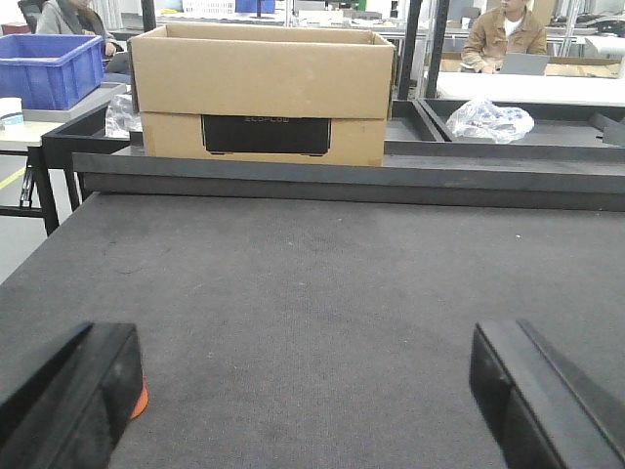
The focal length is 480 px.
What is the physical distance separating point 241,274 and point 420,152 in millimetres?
639

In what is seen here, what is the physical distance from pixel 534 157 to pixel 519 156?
0.036 m

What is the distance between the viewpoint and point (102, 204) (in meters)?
0.896

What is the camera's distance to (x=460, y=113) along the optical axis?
161.7cm

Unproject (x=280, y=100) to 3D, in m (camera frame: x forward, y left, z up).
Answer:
(0.863, 0.038, 0.202)

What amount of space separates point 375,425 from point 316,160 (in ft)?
1.771

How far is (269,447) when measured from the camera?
456 mm

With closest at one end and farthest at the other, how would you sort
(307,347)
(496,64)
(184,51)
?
(307,347), (184,51), (496,64)

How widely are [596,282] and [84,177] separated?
0.868 metres

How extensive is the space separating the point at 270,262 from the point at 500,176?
0.467 meters

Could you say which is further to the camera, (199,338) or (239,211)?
(239,211)

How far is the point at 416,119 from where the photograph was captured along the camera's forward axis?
5.490ft

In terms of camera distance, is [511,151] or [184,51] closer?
[184,51]

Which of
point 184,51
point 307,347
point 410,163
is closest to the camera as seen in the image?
point 307,347

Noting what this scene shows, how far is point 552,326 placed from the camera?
2.062 ft

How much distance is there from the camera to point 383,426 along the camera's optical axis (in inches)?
19.00

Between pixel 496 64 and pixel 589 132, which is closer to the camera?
pixel 589 132

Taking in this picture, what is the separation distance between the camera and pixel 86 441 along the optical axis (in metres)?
0.079

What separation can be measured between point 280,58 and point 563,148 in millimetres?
740

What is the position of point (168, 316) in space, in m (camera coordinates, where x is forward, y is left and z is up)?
(0.620, 0.170, -0.131)

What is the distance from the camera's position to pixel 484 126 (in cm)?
156.6

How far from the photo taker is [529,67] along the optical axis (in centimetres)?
275.7

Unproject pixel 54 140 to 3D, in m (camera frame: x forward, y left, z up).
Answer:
(1.268, 0.644, 0.191)
